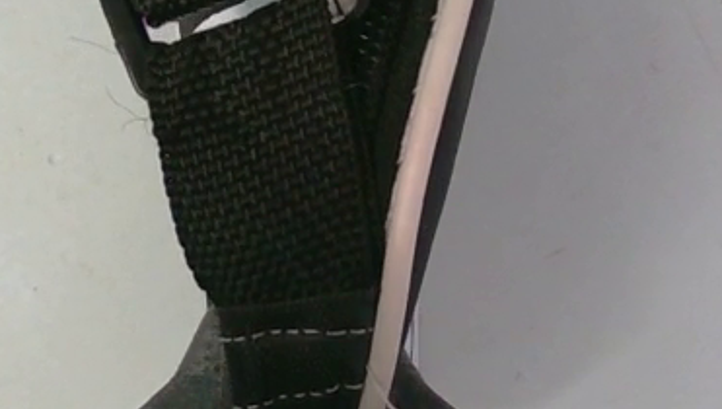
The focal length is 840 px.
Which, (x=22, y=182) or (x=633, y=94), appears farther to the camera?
(x=633, y=94)

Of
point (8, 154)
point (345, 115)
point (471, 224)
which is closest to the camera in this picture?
point (345, 115)

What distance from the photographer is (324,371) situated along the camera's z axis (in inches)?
3.49

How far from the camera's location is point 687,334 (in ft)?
1.229

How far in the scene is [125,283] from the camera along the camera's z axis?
0.294 meters

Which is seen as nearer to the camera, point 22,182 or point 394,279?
point 394,279

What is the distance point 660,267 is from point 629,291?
0.71 inches

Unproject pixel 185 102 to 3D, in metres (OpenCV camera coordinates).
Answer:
(-0.019, -0.011, 0.088)

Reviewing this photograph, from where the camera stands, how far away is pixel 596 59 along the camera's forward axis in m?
0.353

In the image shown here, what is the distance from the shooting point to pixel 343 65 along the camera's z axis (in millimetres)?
89

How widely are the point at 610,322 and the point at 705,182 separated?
7.5 centimetres

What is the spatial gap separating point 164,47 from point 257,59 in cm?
1.0

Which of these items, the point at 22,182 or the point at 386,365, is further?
the point at 22,182

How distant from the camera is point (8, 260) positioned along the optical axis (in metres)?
0.280

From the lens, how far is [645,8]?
1.181 feet

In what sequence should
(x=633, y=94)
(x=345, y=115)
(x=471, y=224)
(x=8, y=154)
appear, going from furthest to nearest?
(x=633, y=94), (x=471, y=224), (x=8, y=154), (x=345, y=115)

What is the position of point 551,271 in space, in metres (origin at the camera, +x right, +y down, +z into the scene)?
(0.078, 0.028, 0.350)

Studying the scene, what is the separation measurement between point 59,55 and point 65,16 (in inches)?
0.53

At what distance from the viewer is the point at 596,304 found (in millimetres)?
359

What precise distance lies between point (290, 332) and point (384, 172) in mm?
20

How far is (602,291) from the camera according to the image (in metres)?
0.359

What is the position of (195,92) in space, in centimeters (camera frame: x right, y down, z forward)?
(-1.8, -1.2, 8.8)

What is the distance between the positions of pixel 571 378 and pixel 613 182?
8.4 centimetres
